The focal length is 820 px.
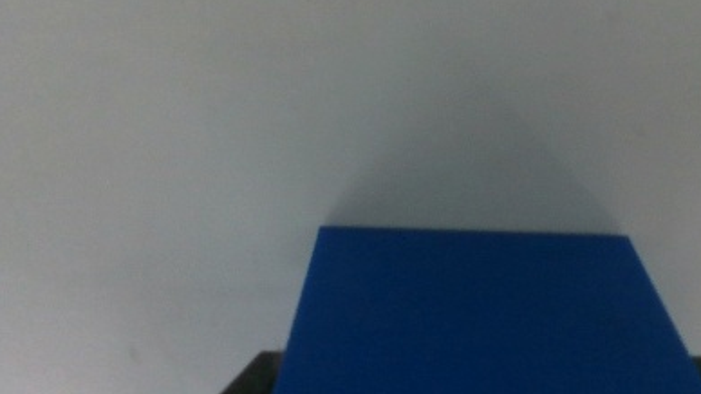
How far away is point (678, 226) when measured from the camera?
0.467ft

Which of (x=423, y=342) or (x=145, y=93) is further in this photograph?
(x=145, y=93)

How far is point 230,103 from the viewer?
0.14 m

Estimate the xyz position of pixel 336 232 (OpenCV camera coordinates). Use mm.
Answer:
(-2, 6, 139)

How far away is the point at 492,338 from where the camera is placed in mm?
112

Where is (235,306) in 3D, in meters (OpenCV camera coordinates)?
(-0.021, 0.020, 0.156)

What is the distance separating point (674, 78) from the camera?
132 mm

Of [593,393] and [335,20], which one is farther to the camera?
[335,20]

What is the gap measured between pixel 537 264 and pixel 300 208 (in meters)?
0.04

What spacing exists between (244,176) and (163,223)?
0.02 m

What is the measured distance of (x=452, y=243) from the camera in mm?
136

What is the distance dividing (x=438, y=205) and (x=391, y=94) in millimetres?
22

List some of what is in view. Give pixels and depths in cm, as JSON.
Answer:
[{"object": "blue cube", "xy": [497, 371], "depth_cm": 10.5}]

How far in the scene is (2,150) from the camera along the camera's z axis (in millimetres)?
148

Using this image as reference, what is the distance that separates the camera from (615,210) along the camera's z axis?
0.14 m

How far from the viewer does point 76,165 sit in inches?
5.80

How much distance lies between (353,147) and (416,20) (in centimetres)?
2.4

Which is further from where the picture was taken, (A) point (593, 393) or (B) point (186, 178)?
(B) point (186, 178)
